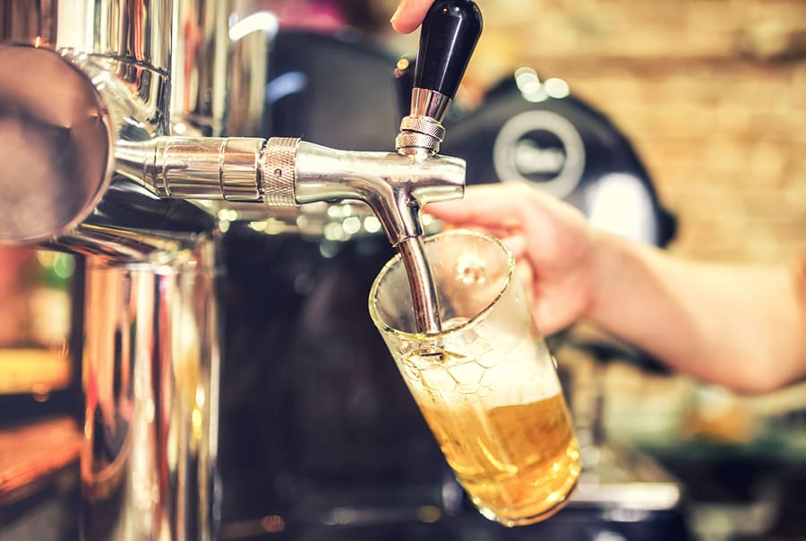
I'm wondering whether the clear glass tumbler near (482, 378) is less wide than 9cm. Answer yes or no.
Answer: Yes.
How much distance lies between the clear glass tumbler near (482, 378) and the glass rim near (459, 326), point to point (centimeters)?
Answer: Roughly 4.2cm.
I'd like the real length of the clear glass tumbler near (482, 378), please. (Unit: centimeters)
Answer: My estimate is 15.4cm.
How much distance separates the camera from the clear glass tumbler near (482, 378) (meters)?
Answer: Approximately 0.564m.
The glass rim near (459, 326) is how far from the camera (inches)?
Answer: 21.0in or so.
